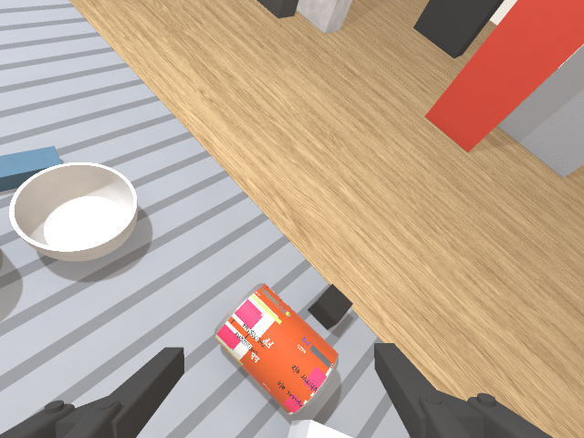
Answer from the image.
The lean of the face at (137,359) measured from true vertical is 90 degrees.
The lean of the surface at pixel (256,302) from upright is 84 degrees.
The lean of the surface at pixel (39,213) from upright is 26 degrees.
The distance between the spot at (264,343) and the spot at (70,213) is 27.1 cm.
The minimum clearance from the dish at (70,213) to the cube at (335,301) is 22.1 cm.
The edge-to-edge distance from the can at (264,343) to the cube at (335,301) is 3.1 cm.
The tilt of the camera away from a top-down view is 37 degrees.
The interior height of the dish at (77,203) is 4.4 cm.
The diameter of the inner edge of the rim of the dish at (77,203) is 10.4 cm.
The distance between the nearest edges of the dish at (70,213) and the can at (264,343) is 13.8 cm.
